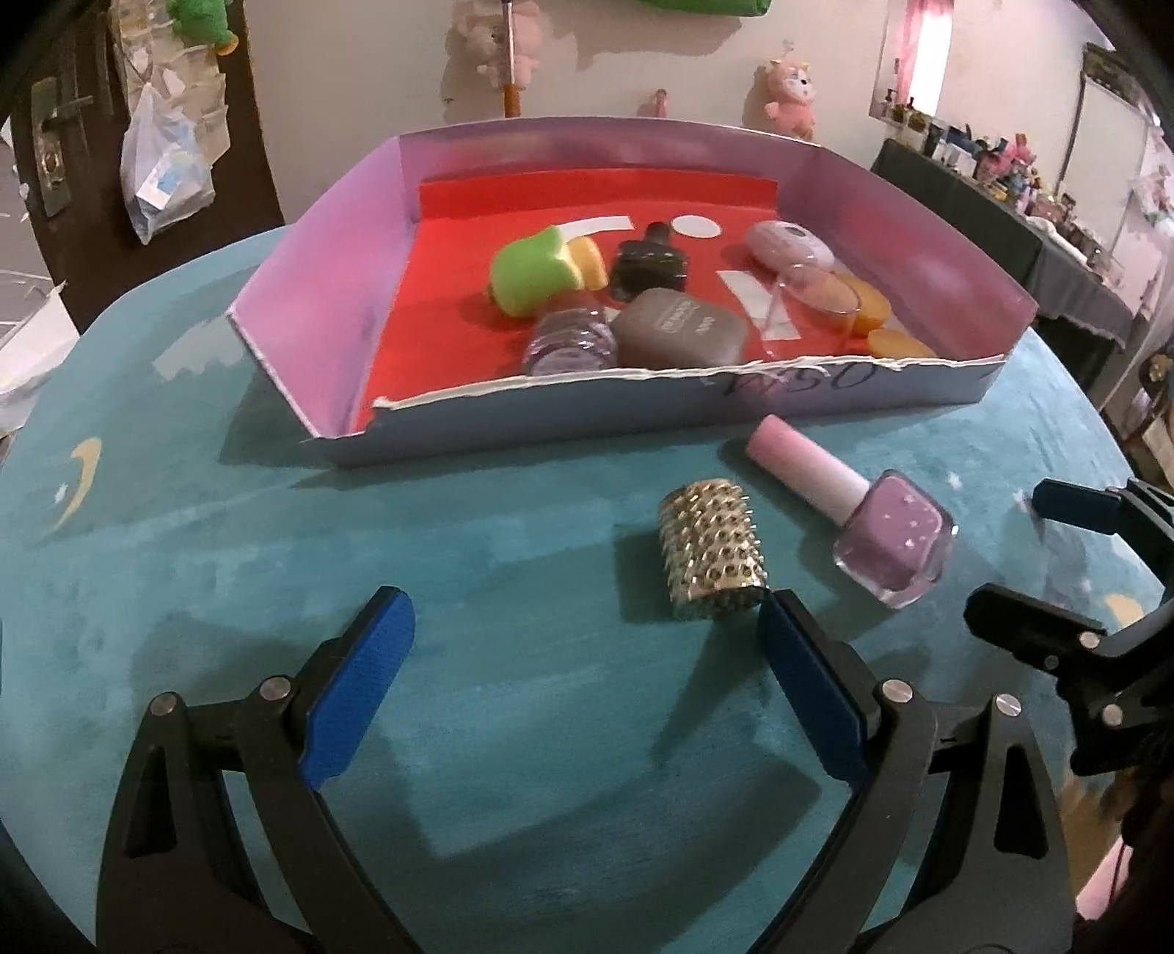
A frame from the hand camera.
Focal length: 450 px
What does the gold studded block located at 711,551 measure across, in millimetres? 25 millimetres
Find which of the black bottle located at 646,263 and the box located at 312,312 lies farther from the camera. the black bottle
